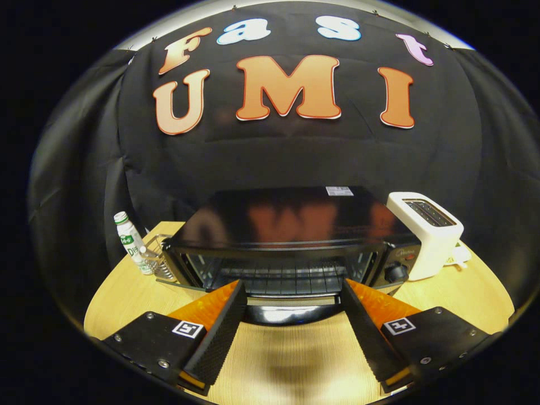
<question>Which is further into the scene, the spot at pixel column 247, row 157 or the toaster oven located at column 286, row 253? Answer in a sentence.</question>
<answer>Between the spot at pixel column 247, row 157 and the toaster oven located at column 286, row 253, the more distant from the lens is the spot at pixel column 247, row 157.</answer>
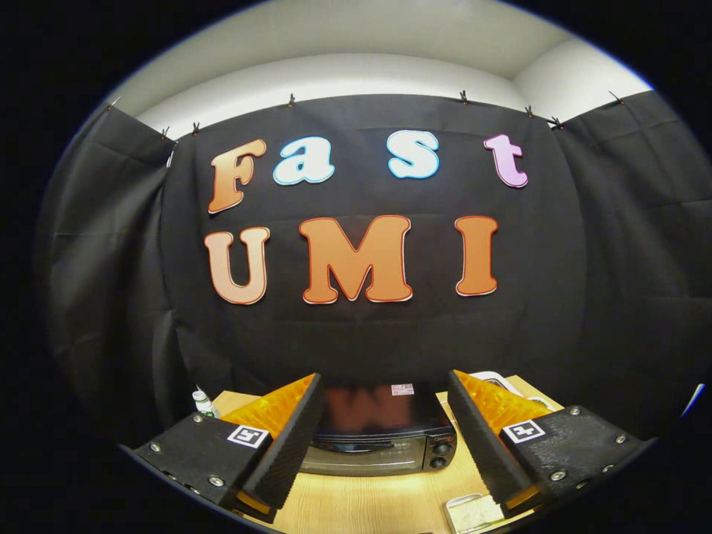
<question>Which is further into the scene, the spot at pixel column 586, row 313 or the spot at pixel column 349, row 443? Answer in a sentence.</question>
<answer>Between the spot at pixel column 586, row 313 and the spot at pixel column 349, row 443, the more distant from the lens is the spot at pixel column 586, row 313.</answer>
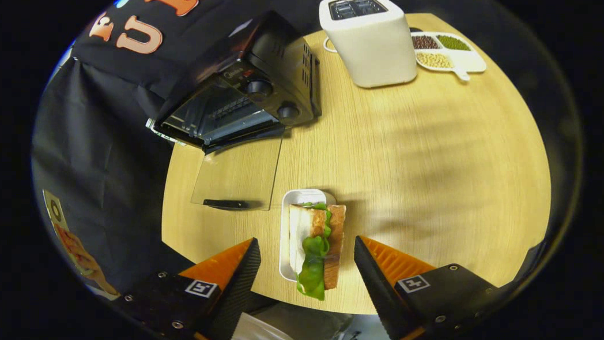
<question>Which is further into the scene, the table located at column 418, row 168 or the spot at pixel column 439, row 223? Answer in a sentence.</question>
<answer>Between the table located at column 418, row 168 and the spot at pixel column 439, row 223, the more distant from the lens is the table located at column 418, row 168.</answer>
